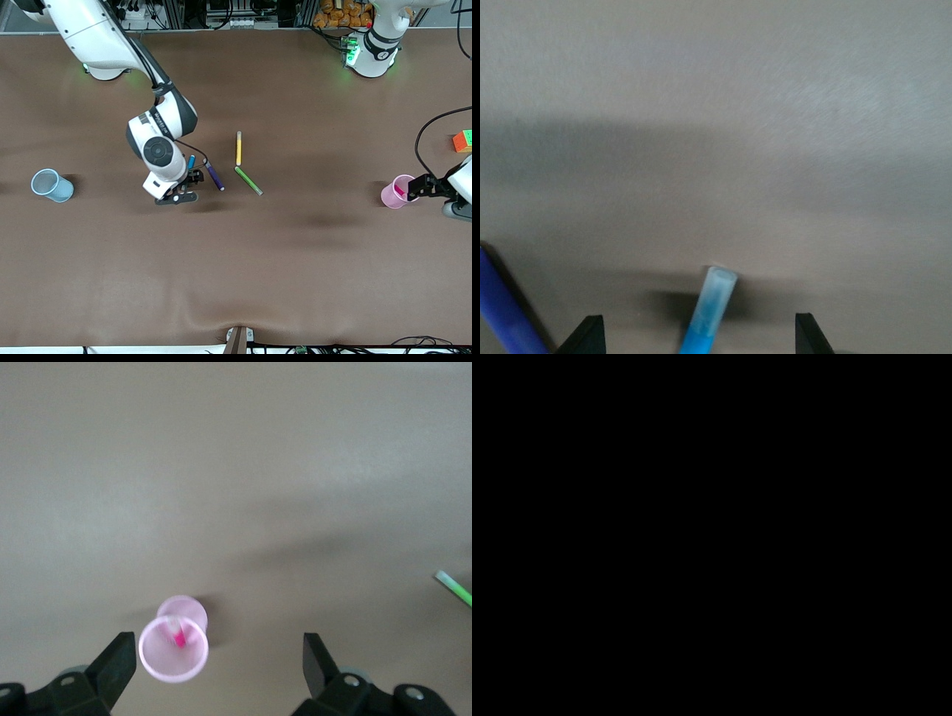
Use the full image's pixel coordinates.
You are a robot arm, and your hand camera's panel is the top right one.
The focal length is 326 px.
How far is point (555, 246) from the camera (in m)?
0.171
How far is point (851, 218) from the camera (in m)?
0.170
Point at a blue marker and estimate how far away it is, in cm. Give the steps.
Pixel: (700, 336)
Edge pixels: (685, 331), (713, 342)
Size in pixels = √((713 - 685)² + (342 - 331)²) = 30 px
Physical size ≈ 1.6 cm
Depth = focal length × physical size / size in pixels = 326 × 1.6 / 30 = 17.4 cm
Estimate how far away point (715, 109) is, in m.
0.157
